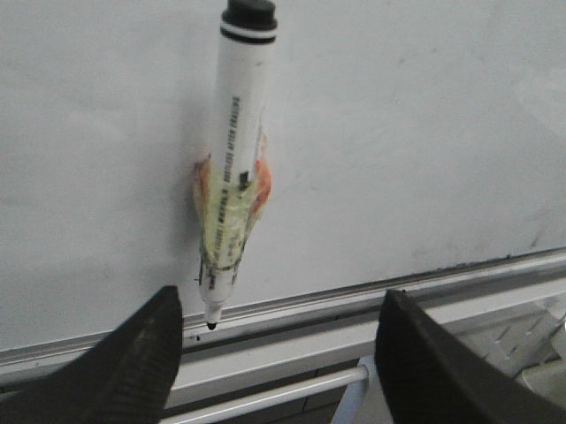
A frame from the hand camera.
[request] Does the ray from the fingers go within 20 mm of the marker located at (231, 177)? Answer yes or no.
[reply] No.
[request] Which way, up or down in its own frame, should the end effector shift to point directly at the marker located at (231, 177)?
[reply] Up.
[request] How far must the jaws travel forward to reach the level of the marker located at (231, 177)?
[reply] 3.8 cm.
